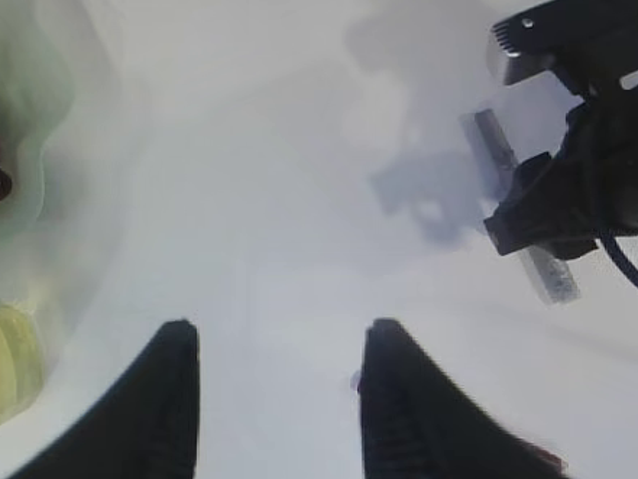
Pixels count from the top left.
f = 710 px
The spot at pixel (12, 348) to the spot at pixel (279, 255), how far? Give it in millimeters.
Approximately 161 mm
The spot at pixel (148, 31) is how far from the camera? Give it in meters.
Approximately 0.439 m
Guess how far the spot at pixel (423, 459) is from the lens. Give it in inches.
Approximately 3.3 in
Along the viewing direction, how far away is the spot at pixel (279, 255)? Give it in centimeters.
Approximately 43.9 cm
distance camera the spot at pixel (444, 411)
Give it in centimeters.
Approximately 9.2 cm
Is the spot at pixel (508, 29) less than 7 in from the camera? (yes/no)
No
